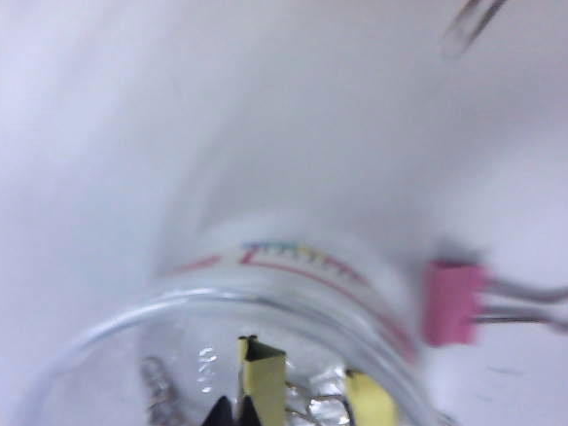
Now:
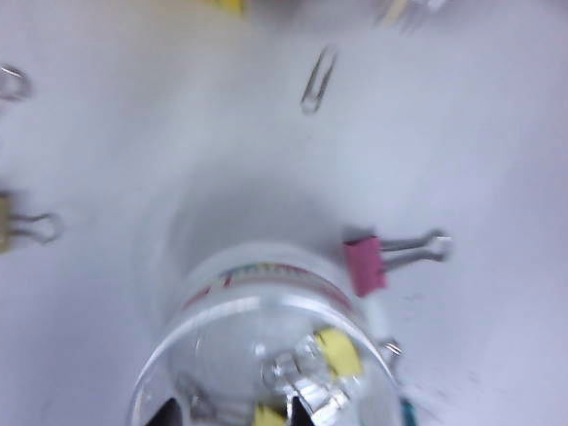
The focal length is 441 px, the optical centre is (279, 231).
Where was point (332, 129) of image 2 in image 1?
[473, 91]
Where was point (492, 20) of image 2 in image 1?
out of view
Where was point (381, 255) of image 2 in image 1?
[479, 297]
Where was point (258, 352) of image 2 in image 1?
hidden
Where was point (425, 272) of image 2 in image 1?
[535, 343]
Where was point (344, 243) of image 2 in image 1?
[431, 262]
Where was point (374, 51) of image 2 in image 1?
out of view
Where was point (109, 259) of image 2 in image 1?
[110, 178]
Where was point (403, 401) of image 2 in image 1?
out of view
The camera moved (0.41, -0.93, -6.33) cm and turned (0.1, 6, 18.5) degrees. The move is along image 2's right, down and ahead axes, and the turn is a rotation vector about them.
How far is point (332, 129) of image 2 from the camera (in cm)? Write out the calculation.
In image 1: (473, 91)
Lens distortion: small
Without the rotation = (473, 91) rotated by (-0.1, -6, -18.5) degrees = (369, 51)
Parallax in y = 51 - 129 = -78 px
Pixels from centre = 51 - 231 = -180 px
Depth = (focal length * move down - pixels from centre * move ahead) / parallax = (441 * (-0.93) - (-180) * (-6.33)) / (-78) = (-410.13 - 1139.4) / (-78) = -1549.53 / (-78) = 19.9 cm
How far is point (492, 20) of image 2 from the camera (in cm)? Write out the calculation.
In image 1: out of view, so can't triangulate
Depth ≈ 19.2 cm
